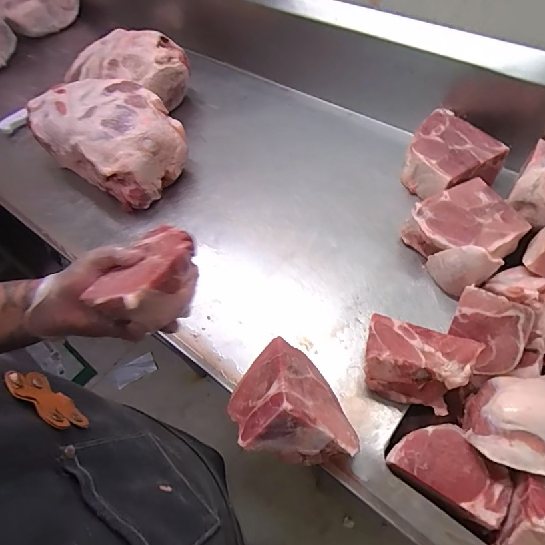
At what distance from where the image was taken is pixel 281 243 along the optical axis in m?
0.71

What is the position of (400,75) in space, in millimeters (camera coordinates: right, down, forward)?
(277, -425, 824)

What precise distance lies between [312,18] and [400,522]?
35.00 inches

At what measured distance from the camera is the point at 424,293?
2.058ft

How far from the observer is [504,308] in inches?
20.02

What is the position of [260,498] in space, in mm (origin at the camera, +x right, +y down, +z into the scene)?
(-41, 748, 1267)

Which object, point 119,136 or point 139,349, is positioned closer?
point 119,136

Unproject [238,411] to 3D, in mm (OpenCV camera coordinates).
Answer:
(-41, 166, 455)

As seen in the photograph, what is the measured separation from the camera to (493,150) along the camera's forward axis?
0.66 meters

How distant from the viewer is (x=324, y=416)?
1.448ft

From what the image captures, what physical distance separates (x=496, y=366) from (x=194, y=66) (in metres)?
0.97

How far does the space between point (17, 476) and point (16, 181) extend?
1.04 m

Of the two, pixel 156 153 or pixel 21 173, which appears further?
pixel 21 173

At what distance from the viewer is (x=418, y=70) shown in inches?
31.26

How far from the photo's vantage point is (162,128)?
2.415 ft

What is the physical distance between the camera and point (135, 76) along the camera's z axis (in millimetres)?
844

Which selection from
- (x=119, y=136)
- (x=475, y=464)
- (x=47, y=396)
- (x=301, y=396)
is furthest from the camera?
(x=119, y=136)

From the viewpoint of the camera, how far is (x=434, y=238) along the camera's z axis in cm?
60.6

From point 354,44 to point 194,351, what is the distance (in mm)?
706

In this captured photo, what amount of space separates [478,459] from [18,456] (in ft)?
1.61

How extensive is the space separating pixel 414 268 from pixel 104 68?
0.79m

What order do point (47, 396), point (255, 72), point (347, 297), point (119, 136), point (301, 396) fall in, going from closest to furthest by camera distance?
1. point (47, 396)
2. point (301, 396)
3. point (347, 297)
4. point (119, 136)
5. point (255, 72)

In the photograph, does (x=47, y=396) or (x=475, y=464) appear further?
(x=475, y=464)
